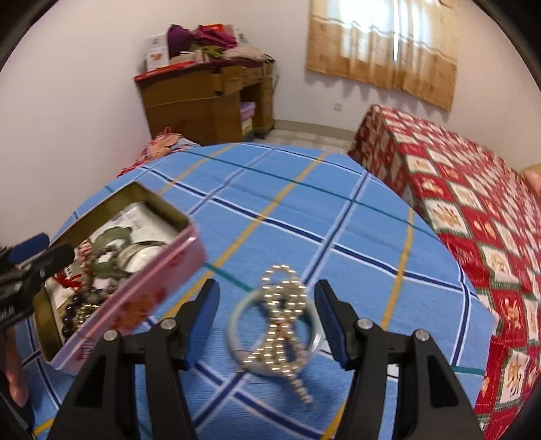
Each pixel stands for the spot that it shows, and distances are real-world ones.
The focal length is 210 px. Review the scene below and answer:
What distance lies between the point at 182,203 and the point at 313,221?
16.5 centimetres

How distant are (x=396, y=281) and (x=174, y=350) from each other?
0.180 meters

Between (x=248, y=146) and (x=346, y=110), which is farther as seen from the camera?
(x=346, y=110)

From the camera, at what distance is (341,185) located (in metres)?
0.256

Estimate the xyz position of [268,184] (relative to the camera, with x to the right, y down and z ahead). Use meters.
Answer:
(0.005, -0.061, 0.266)

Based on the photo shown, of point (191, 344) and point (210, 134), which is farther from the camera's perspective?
point (210, 134)

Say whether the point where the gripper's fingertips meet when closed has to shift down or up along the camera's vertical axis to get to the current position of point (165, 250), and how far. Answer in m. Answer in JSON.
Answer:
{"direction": "up", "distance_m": 0.021}

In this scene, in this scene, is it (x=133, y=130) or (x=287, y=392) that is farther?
(x=133, y=130)

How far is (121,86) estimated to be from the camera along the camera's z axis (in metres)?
0.789

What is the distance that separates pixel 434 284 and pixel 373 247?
7.6cm

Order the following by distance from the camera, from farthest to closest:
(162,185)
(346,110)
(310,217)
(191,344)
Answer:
(346,110) → (162,185) → (310,217) → (191,344)

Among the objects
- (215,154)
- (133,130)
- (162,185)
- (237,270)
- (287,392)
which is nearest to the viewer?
(287,392)

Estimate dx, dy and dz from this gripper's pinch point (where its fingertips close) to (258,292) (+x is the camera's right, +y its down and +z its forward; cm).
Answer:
(-0.6, 1.1, 2.7)

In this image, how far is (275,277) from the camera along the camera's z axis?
0.162m

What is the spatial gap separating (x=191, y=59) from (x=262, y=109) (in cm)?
87.9

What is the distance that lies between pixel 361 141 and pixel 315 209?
121.9cm

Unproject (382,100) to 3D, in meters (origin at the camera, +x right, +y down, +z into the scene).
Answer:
(1.145, -1.259, 1.468)

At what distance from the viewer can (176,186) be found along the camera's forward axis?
27.7cm

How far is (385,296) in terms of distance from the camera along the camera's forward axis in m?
0.151

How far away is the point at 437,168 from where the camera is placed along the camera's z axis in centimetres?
35.2

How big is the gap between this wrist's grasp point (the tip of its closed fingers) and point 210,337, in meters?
0.065

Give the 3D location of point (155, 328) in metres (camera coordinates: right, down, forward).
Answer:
(-0.044, 0.039, 0.069)

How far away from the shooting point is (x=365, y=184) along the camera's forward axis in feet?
0.843

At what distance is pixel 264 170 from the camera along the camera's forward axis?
11.39 inches

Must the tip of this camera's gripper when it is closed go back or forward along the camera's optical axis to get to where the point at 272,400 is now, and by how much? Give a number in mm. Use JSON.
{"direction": "back", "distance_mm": 21}

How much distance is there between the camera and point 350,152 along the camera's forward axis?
4.213 feet

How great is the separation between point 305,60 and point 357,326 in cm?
216.9
